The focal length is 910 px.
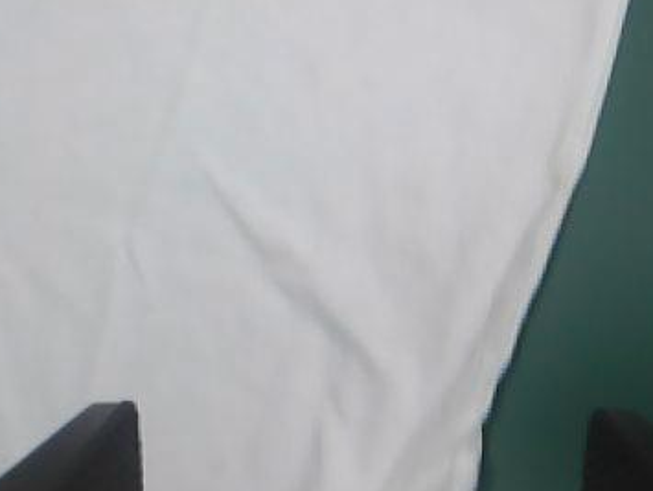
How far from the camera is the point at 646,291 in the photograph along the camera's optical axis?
0.294 metres

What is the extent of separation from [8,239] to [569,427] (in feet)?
0.763

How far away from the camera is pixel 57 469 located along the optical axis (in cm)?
9.9

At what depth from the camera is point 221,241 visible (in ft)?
1.141

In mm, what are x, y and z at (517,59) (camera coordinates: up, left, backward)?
(66, -68, -320)

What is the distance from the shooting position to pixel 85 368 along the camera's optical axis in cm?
35.9

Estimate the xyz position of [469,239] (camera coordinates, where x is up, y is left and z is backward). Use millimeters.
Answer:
(2, -50, -315)

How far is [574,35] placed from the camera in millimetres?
315

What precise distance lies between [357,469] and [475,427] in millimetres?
43

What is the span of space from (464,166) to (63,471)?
0.240 meters

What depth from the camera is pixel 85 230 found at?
36.7cm

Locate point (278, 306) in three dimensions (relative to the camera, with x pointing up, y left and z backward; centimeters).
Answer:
(-2.2, 1.8, -33.7)

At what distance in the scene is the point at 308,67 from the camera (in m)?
0.346

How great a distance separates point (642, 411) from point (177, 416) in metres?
0.164

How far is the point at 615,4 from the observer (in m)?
0.311

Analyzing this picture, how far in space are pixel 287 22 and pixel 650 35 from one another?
0.134 meters

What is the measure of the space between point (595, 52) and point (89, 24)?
205 millimetres

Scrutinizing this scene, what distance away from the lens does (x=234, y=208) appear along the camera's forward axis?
0.348 metres
